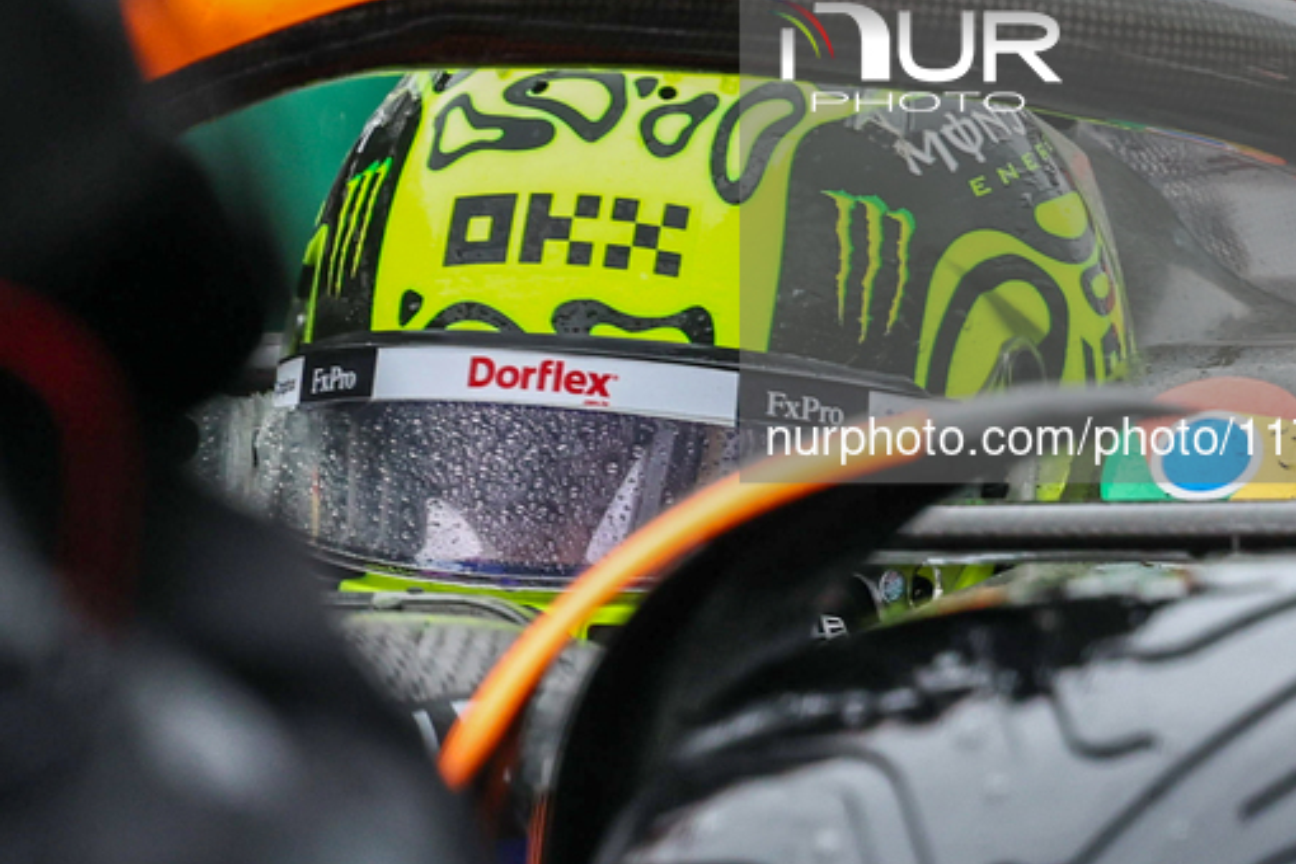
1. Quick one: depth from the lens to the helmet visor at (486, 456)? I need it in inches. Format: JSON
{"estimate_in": 60.1}
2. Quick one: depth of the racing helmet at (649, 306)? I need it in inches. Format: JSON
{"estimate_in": 60.0}
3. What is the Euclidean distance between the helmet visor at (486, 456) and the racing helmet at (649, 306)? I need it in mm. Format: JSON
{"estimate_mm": 79}
